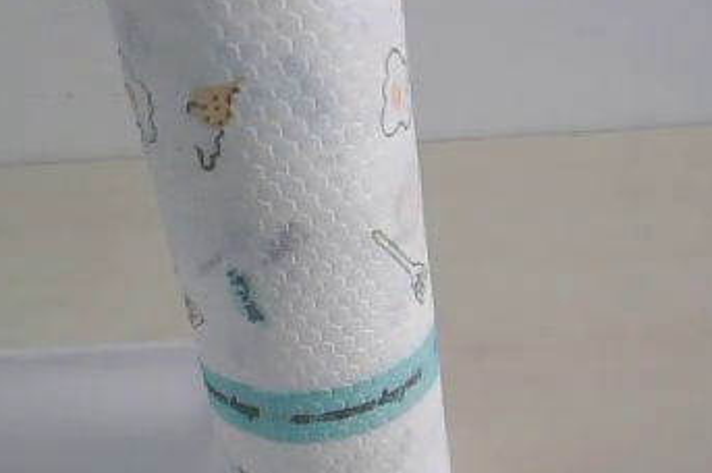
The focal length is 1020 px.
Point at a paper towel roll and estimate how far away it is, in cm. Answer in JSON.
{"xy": [256, 17], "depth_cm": 25.7}
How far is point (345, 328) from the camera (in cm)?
31.2
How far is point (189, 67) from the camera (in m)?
0.27
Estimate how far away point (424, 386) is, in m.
0.35
